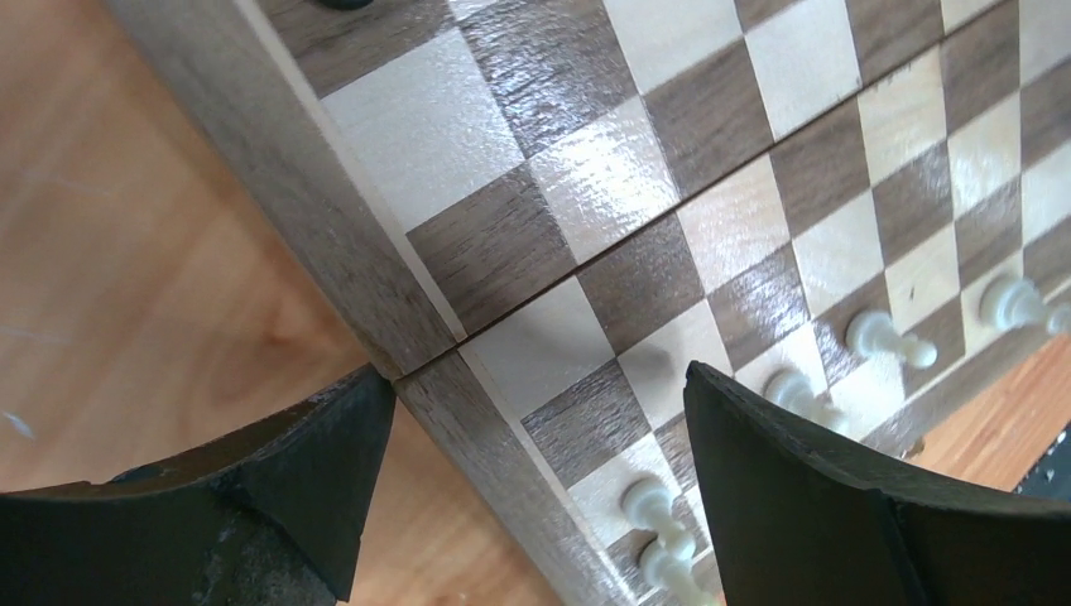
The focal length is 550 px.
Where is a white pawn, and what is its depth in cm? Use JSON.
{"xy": [1013, 303], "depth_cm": 19.5}
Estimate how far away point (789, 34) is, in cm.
13.7
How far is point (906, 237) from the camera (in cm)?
17.1
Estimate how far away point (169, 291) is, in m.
0.12
